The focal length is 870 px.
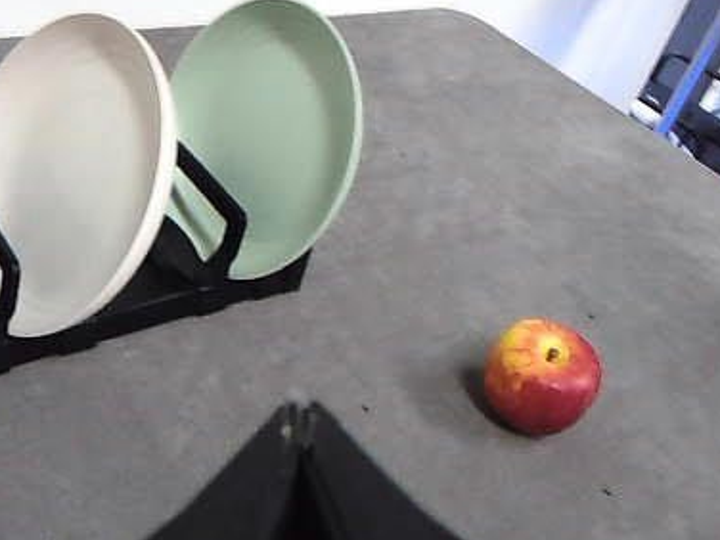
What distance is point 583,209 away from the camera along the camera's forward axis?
33.94 inches

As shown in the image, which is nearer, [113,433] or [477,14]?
[113,433]

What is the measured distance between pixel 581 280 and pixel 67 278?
17.55 inches

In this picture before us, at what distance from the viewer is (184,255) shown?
24.03 inches

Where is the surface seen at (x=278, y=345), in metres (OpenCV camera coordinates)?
(-0.056, 0.053, 0.600)

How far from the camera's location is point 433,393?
1.996 feet

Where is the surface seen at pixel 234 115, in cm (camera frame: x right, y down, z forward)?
(-9.3, -11.5, 64.1)

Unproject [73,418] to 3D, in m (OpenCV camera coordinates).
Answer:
(-0.169, 0.088, 0.505)

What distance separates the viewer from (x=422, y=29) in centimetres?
111.0

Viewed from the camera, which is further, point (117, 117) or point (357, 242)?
point (357, 242)

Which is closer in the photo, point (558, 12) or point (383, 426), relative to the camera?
point (383, 426)

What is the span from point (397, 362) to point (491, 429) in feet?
0.258

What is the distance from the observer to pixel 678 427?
0.655 m

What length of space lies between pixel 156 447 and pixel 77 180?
173 mm

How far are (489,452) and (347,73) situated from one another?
0.264 meters

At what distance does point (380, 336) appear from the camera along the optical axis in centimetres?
63.9

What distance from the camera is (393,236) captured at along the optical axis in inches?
29.10

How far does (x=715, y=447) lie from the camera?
2.129 ft

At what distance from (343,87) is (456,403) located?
0.229m

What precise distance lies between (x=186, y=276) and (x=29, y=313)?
0.118 meters

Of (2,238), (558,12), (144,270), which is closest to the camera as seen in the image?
(2,238)

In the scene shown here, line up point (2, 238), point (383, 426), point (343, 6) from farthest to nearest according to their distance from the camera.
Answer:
point (343, 6) > point (383, 426) > point (2, 238)

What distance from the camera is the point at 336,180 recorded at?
0.561 metres
